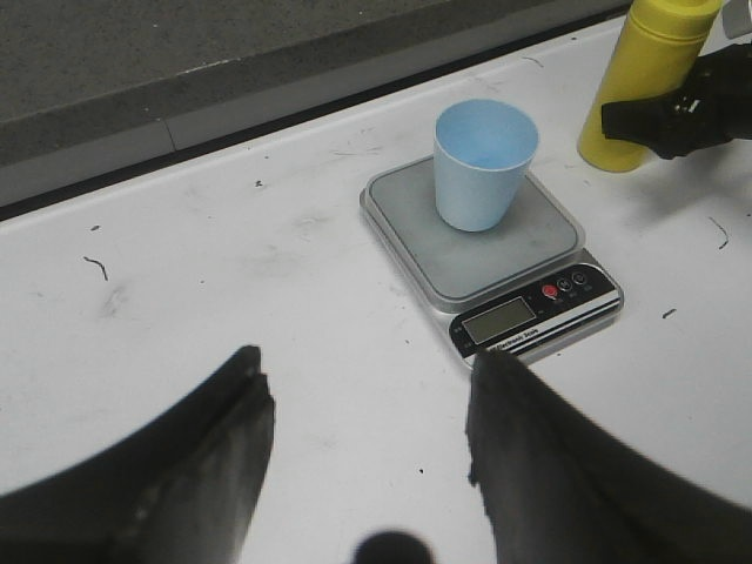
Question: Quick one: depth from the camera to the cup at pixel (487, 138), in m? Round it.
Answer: Close to 0.44m.

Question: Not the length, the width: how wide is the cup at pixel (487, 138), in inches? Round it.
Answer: Somewhere near 3in.

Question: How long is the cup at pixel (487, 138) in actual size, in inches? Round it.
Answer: close to 4in

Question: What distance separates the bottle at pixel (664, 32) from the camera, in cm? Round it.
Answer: 44cm.

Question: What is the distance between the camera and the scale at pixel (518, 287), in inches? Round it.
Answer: About 18in.

